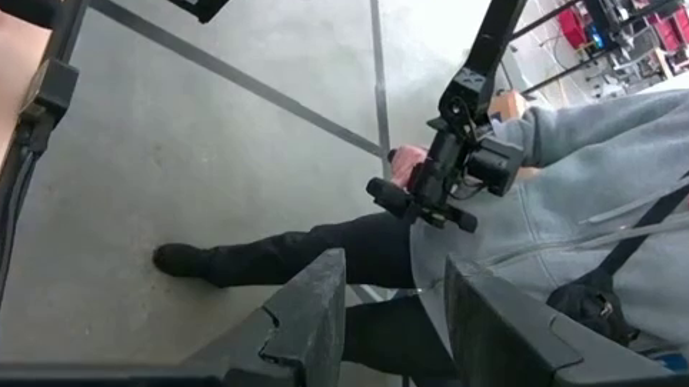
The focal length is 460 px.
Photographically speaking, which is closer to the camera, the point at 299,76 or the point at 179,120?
the point at 179,120

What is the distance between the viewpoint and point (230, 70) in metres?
1.78

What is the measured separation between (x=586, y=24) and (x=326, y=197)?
2.70m

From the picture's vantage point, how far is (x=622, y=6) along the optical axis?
3.12 meters

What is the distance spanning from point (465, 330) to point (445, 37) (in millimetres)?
3599

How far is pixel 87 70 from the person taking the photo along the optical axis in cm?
137.4

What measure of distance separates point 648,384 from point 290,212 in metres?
1.72

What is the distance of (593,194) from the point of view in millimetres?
559

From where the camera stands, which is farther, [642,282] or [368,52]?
[368,52]

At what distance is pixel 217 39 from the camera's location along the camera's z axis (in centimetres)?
178.7

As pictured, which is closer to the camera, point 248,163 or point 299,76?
point 248,163

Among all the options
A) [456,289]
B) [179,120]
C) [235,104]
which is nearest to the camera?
[456,289]

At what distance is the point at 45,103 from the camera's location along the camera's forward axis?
0.39 meters

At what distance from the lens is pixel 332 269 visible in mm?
95

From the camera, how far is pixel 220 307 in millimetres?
1409

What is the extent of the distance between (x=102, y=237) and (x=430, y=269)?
92.5 cm

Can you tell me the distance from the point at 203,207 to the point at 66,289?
0.46 meters

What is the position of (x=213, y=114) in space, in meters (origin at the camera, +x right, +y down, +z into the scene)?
(-0.460, -0.277, 1.648)

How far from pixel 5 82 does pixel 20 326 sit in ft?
2.82

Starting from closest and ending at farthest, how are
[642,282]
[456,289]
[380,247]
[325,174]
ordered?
[456,289] < [642,282] < [380,247] < [325,174]

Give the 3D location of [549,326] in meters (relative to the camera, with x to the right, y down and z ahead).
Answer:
(0.031, 0.020, 0.069)

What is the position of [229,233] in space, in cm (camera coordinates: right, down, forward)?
(-37.4, 13.1, 152.4)

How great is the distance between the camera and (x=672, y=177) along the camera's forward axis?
51.0 cm
